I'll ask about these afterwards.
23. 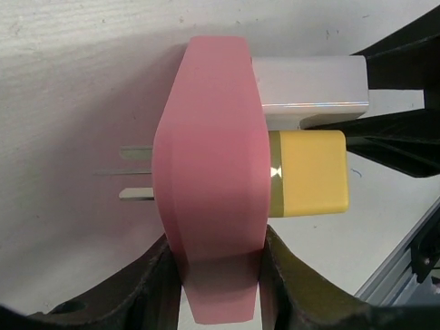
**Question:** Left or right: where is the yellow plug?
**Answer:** right

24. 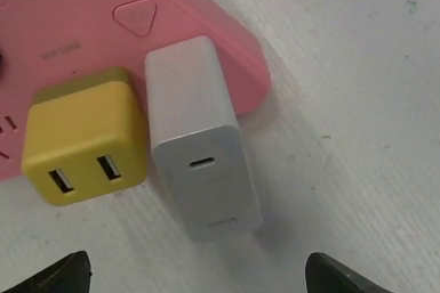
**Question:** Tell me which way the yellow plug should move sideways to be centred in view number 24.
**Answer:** right

